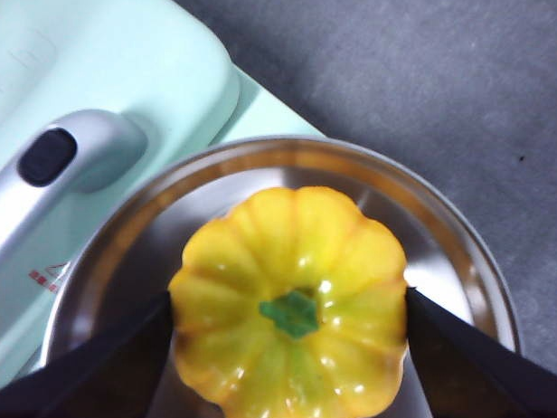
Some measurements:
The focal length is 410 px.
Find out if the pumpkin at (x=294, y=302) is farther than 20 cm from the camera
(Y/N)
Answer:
N
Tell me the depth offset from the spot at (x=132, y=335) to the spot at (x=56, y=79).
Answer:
9.8 cm
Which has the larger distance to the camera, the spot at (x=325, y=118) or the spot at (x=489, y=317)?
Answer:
The spot at (x=325, y=118)
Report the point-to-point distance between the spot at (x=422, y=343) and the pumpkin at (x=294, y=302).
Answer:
3.5 cm
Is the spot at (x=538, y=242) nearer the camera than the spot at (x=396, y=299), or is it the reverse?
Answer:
The spot at (x=396, y=299)
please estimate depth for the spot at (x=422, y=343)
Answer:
10.4 cm
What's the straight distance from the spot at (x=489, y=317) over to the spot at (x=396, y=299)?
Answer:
4.9 cm
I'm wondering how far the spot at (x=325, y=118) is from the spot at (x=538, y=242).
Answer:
16.8 cm
